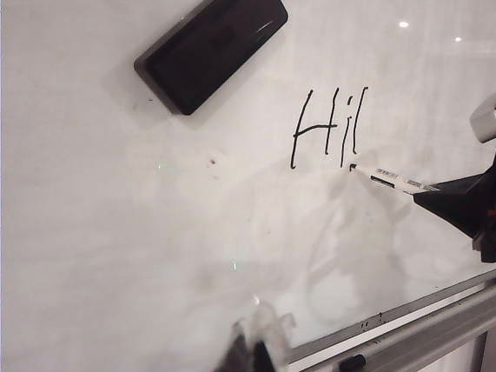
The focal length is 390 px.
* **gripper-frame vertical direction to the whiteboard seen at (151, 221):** down
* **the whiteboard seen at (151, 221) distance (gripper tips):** 25.1cm
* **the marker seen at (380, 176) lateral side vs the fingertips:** right
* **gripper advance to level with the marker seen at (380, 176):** 32.6cm
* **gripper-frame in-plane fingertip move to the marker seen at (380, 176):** right 11.2cm, then down 11.9cm
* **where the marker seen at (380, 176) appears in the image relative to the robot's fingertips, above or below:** above
